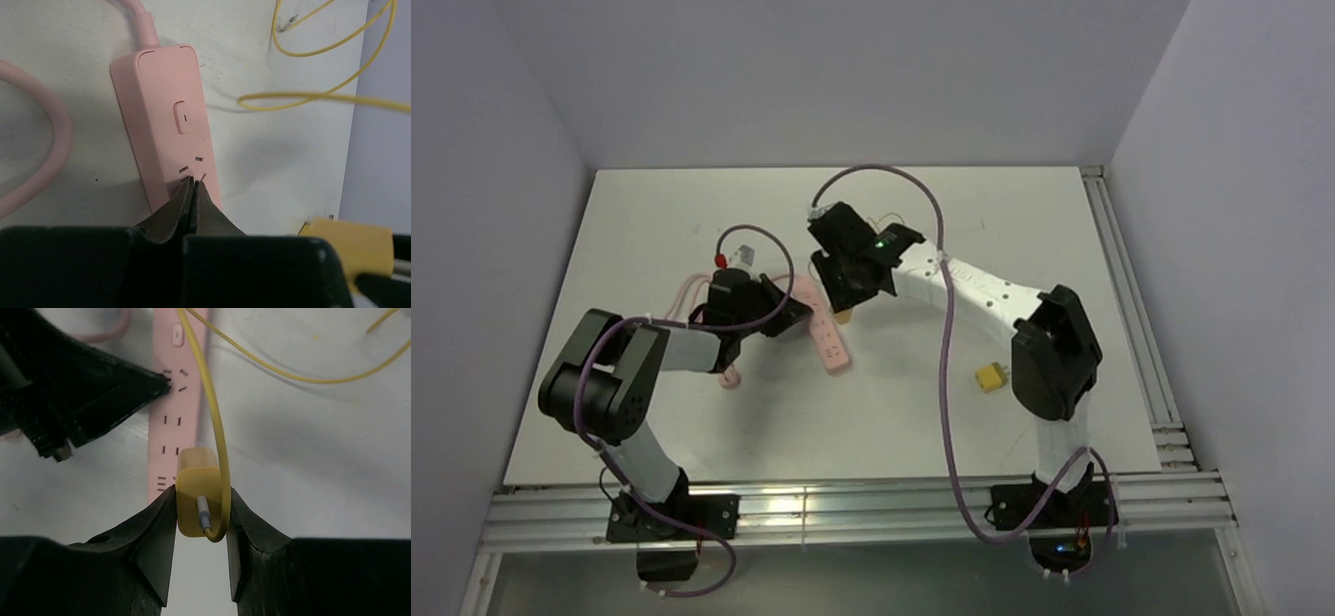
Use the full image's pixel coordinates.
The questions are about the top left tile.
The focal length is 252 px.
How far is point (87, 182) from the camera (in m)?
0.132
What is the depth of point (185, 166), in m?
0.147
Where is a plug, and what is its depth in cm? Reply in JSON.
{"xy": [350, 247], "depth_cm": 13.6}
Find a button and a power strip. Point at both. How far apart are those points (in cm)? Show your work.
Button: pixel (183, 117), depth ≈ 13.8 cm
Power strip: pixel (168, 122), depth ≈ 13.3 cm
Gap in the image plane ≈ 0.8 cm
Depth gap = 13.8 − 13.3 = 0.5 cm
Distance = √(gap in the image plane² + depth gap²) = √(0.8² + 0.5²) = 0.9 cm
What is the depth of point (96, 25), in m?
0.125
